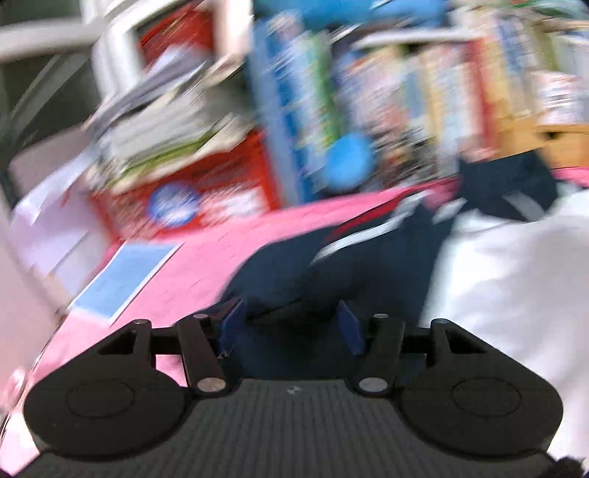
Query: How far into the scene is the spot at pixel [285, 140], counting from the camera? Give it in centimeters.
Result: 35.9
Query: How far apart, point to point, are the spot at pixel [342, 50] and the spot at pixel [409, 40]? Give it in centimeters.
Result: 10.2
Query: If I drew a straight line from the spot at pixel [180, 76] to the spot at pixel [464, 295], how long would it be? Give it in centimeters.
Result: 39.5
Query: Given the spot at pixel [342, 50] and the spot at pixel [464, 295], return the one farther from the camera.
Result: spot at pixel [342, 50]
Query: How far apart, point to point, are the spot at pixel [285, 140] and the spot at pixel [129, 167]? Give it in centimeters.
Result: 22.8
